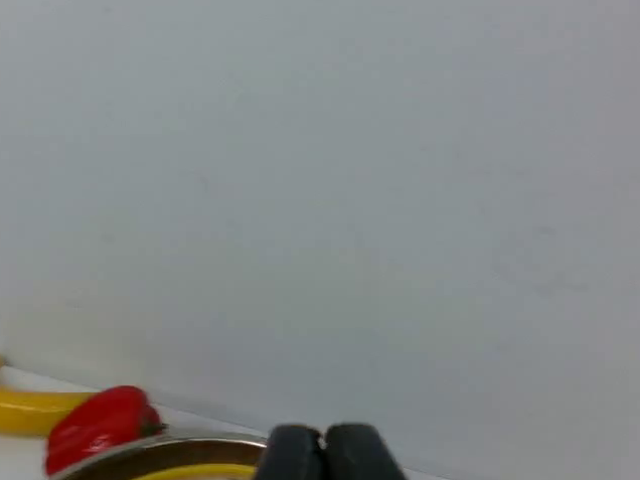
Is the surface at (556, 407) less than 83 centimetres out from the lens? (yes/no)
Yes.
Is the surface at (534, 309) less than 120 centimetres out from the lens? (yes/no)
Yes.
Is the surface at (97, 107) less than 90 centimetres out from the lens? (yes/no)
Yes.
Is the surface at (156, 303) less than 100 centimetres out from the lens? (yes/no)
Yes.
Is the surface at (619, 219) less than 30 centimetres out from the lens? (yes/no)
No.
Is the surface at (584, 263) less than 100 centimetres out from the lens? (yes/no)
Yes.
